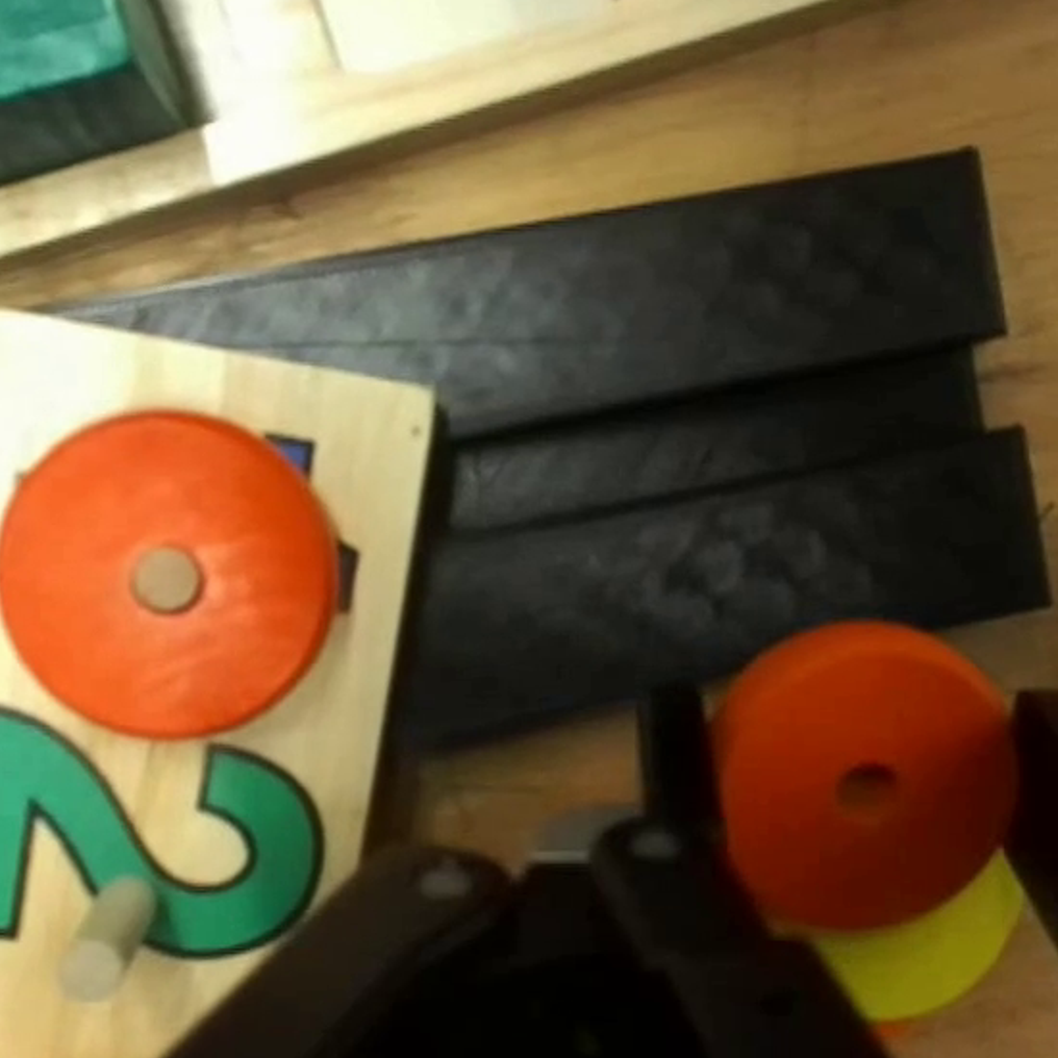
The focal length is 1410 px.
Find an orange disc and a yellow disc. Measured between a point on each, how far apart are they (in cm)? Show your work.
Orange disc: pixel (864, 712), depth ≈ 15.8 cm
Yellow disc: pixel (924, 966), depth ≈ 17.7 cm
Difference across the image ≈ 3.5 cm
Depth difference = 17.7 - 15.8 = 1.9 cm
Straight-line distance = sqrt(difference across the image^2 + depth difference^2) = sqrt(3.5^2 + 1.9^2) = 4.0 cm
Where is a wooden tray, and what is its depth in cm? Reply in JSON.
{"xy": [472, 77], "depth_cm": 18.2}
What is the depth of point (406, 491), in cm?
16.7
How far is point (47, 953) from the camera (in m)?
0.168
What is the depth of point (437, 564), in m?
0.182
